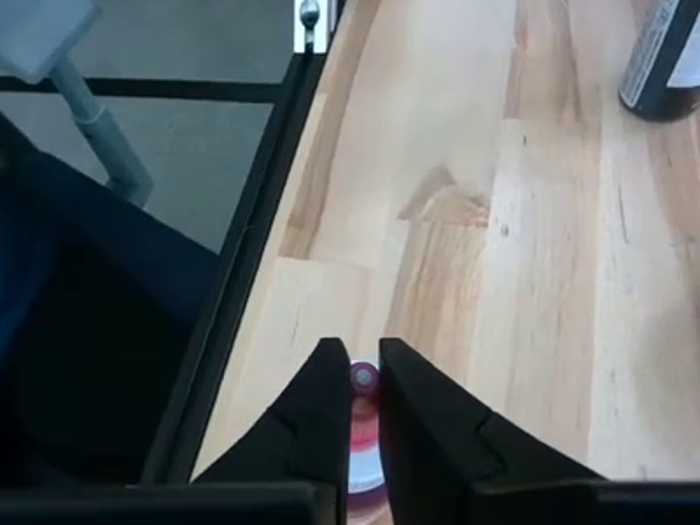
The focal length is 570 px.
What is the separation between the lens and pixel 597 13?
0.298m

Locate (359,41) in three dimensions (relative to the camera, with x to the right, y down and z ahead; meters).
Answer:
(0.005, -0.122, 0.317)

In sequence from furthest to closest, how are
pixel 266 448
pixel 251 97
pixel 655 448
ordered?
pixel 251 97 > pixel 655 448 > pixel 266 448

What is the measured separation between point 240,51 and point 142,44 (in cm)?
32.7

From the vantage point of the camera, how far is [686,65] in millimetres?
231

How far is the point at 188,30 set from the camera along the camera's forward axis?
5.481ft

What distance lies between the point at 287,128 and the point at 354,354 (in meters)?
0.129

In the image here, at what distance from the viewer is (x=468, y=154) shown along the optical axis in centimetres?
26.8

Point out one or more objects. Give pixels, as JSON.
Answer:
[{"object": "pink-capped bottle", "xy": [361, 436]}]

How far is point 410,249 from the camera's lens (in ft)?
0.817

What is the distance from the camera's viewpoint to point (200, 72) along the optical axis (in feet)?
5.166

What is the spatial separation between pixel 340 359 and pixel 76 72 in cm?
64.6

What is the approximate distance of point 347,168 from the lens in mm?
275

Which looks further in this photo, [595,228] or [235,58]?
[235,58]

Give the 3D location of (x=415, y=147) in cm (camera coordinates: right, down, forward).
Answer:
(3.1, -5.5, 27.5)

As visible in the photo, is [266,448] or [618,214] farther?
[618,214]

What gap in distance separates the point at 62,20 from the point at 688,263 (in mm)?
485

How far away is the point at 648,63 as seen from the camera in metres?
0.242
